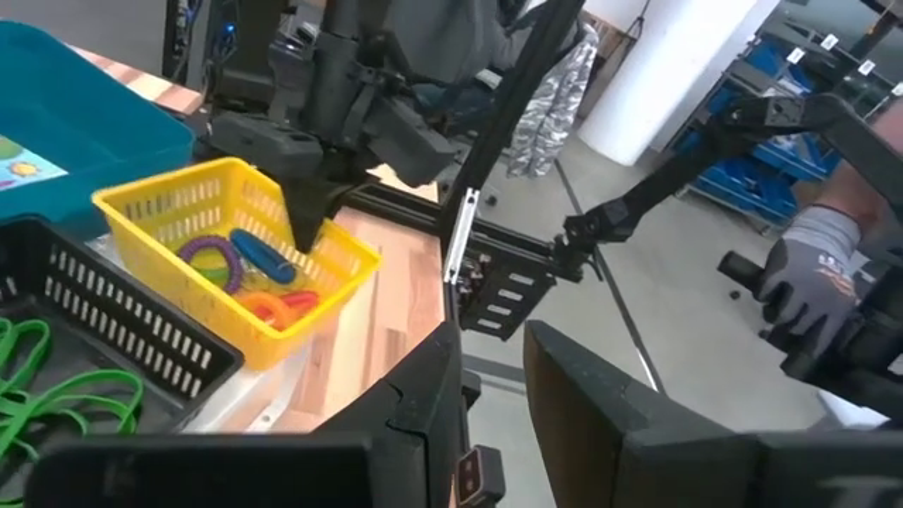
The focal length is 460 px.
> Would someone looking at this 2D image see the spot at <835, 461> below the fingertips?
yes
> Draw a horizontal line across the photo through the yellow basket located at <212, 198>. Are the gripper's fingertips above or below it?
below
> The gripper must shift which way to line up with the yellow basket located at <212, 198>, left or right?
left
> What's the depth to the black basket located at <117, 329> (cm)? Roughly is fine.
around 27 cm
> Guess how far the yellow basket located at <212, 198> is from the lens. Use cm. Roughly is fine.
around 36 cm
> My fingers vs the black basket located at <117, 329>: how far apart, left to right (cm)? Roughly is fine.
left 21 cm
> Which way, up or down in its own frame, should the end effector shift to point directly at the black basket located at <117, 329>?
down
